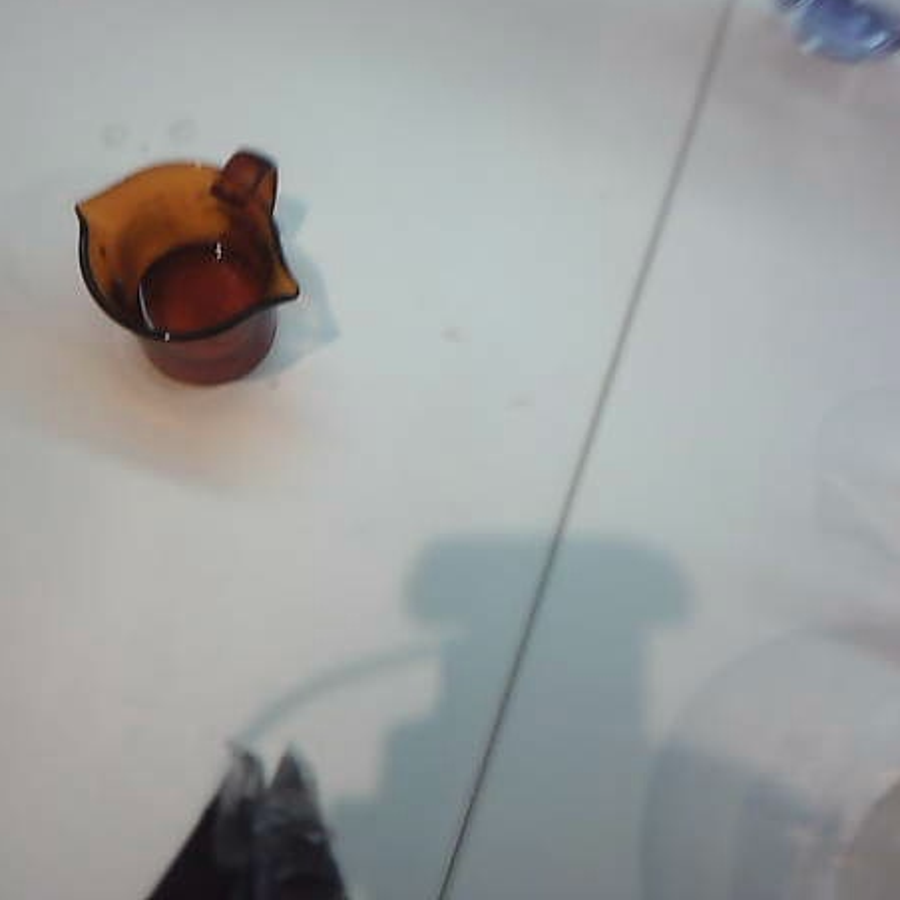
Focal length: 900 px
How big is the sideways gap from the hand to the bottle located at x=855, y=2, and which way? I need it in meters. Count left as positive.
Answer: -0.194
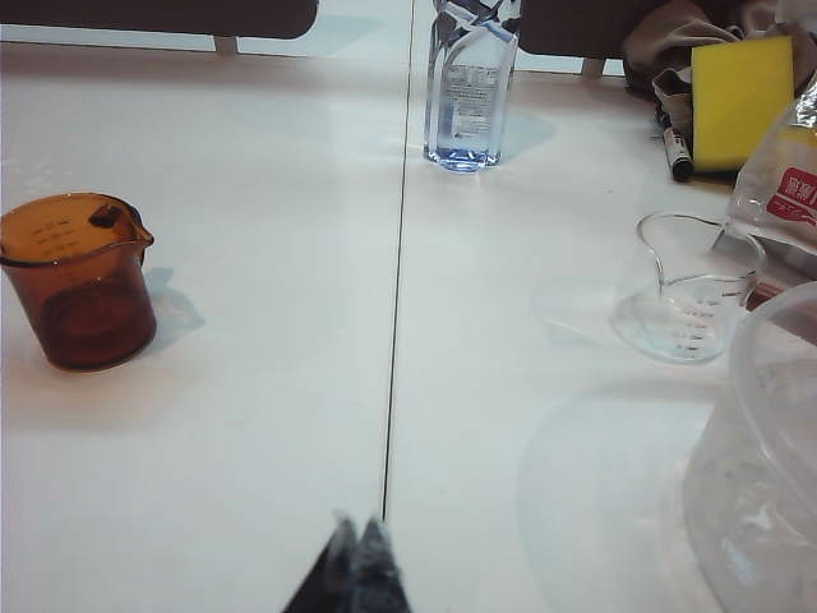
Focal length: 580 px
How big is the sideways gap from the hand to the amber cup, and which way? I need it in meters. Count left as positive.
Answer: 0.139
